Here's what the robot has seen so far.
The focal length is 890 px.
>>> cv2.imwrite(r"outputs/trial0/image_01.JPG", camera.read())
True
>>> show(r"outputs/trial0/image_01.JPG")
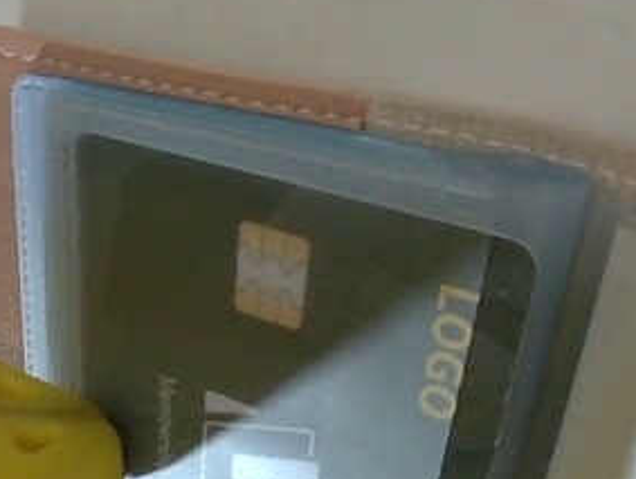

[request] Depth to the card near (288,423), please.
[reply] The depth is 101 mm.
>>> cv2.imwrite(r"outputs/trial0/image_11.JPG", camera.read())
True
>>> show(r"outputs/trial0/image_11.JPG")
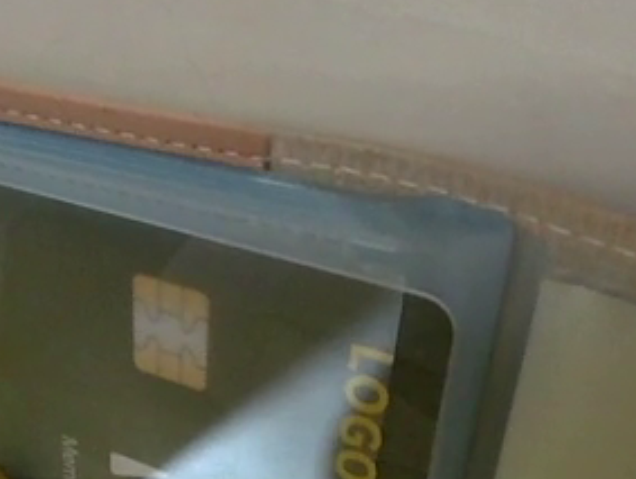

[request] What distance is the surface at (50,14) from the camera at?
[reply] 97 mm or so.
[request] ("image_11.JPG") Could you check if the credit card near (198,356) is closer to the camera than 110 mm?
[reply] Yes.
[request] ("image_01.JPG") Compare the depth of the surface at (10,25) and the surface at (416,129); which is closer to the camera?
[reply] The surface at (416,129), by the look of it.
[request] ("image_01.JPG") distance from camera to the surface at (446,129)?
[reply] Roughly 98 mm.
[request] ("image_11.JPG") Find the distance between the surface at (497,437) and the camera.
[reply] Approximately 88 mm.
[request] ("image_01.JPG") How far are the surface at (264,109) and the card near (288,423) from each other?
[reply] About 37 mm.
